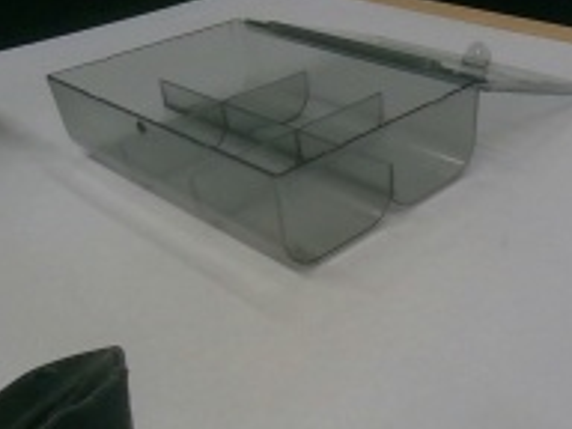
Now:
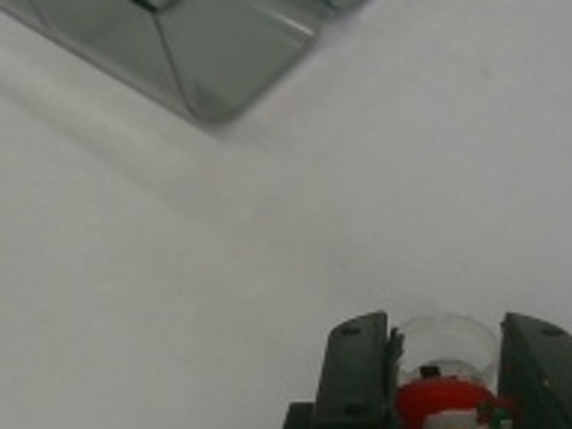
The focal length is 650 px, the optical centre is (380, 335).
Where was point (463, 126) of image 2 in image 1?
[485, 275]
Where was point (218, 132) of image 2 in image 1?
[304, 272]
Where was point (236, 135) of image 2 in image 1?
[317, 274]
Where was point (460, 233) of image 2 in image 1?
[477, 339]
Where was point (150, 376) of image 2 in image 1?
[229, 416]
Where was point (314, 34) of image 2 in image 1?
[381, 216]
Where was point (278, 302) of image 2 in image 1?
[333, 375]
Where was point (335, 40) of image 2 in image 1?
[395, 222]
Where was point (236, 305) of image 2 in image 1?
[301, 375]
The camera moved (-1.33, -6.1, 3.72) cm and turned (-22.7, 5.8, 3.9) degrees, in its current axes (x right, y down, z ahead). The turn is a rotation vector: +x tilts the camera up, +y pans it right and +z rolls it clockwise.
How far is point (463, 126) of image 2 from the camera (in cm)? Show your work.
Match in image 1: (485, 275)
Lens distortion: small
With the camera's turn undone = (485, 275) rotated by (22.7, -5.8, -3.9) degrees = (412, -14)
Parallax in y = -14 − 126 = -140 px
Pixels from centre = -14 − 335 = -349 px
Depth = (focal length × move down − pixels from centre × move ahead) ÷ parallax = (650 × (-6.1) − (-349) × 3.72) ÷ (-140) = (-3965 − (-1298.28)) ÷ (-140) = -2666.72 ÷ (-140) = 19.0 cm
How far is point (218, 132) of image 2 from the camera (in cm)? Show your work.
Match in image 1: (304, 272)
Lens distortion: small
With the camera's turn undone = (304, 272) rotated by (22.7, -5.8, -3.9) degrees = (207, -9)
Parallax in y = -9 − 132 = -141 px
Pixels from centre = -9 − 335 = -344 px
Depth = (focal length × move down − pixels from centre × move ahead) ÷ parallax = (650 × (-6.1) − (-344) × 3.72) ÷ (-141) = (-3965 − (-1279.68)) ÷ (-141) = -2685.32 ÷ (-141) = 19.0 cm
